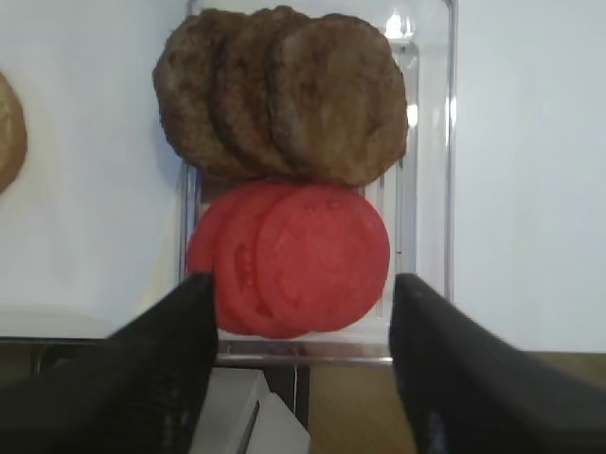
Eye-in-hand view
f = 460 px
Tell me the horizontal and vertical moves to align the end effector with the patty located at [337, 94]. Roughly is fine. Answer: right by 0.02 meters and up by 0.04 meters
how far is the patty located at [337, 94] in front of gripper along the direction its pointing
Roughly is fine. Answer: 0.13 meters
